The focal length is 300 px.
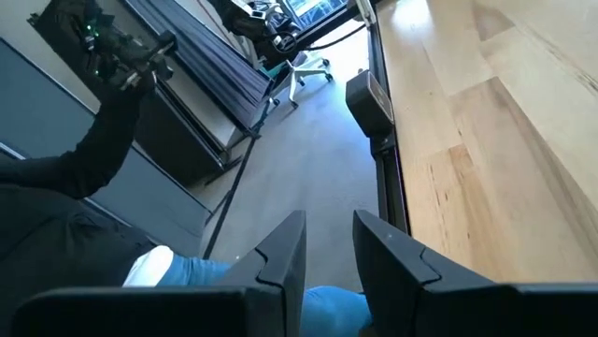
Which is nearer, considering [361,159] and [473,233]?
[473,233]

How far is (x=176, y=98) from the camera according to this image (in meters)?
2.56

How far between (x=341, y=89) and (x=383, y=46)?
204.4cm

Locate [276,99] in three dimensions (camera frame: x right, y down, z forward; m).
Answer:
(-0.297, -0.719, 3.161)

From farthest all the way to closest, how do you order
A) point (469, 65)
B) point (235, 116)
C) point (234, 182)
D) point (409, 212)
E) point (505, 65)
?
1. point (235, 116)
2. point (234, 182)
3. point (469, 65)
4. point (505, 65)
5. point (409, 212)

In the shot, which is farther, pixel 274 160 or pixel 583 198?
pixel 274 160

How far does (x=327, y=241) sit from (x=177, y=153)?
1.87 m

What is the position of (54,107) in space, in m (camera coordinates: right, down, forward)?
(-1.307, -0.319, 1.554)

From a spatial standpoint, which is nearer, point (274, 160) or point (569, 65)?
point (569, 65)

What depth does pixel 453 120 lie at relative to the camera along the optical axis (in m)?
0.26

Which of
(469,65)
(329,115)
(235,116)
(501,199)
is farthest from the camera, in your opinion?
(235,116)

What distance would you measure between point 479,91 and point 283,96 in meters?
2.96

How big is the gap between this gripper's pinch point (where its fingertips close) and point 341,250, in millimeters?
1250

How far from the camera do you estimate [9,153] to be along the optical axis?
1284 millimetres

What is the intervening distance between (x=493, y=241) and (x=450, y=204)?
0.04 meters

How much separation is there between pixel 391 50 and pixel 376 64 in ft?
0.10

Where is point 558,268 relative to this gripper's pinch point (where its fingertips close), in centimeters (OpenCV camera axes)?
(11.3, 3.0, 3.5)

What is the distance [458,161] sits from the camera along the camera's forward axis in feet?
0.73

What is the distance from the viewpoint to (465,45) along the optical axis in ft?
1.06

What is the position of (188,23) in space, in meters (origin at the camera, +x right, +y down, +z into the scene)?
(-1.045, -1.298, 2.686)

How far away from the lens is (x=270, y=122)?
288.7cm

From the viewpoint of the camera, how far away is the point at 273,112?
301.8 centimetres

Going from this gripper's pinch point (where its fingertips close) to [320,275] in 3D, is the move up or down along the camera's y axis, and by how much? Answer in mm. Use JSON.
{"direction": "down", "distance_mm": 437}

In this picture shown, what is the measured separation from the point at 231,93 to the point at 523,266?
9.733 ft

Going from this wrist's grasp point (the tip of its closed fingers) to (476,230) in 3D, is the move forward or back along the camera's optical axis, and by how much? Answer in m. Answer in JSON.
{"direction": "forward", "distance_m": 0.071}

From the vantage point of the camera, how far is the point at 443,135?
0.819ft

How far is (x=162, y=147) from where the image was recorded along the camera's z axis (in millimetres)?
2653
